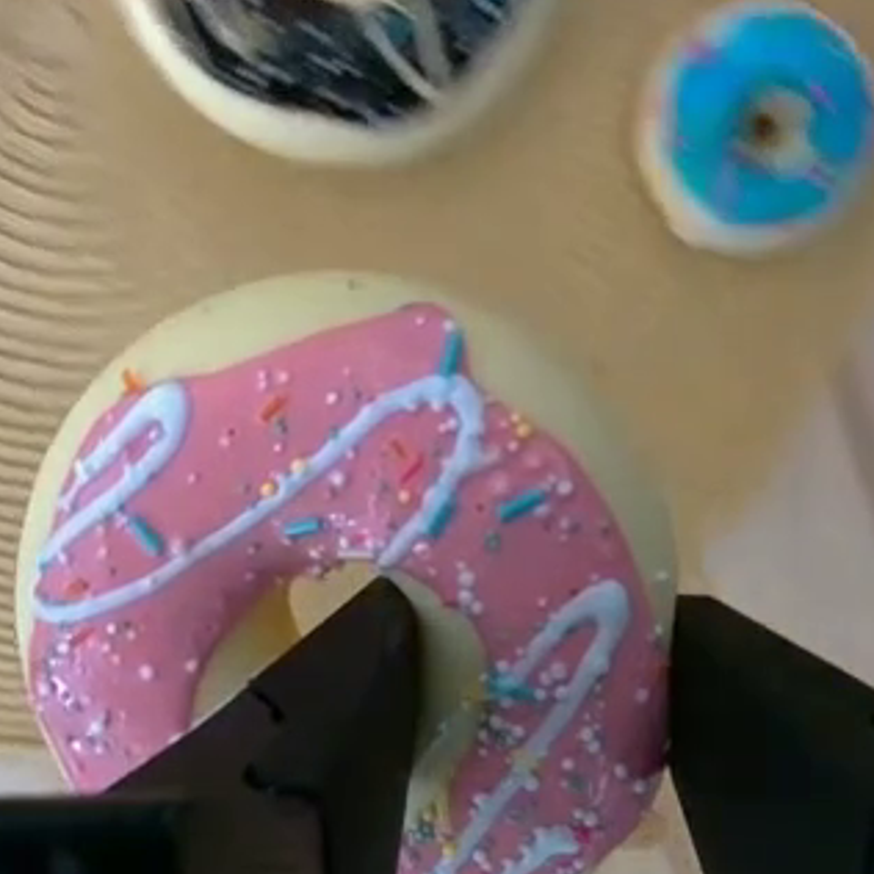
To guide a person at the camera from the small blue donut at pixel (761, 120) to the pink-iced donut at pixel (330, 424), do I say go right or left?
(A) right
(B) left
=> B
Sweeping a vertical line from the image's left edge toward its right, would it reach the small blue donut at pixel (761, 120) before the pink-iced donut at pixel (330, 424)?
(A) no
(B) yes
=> A
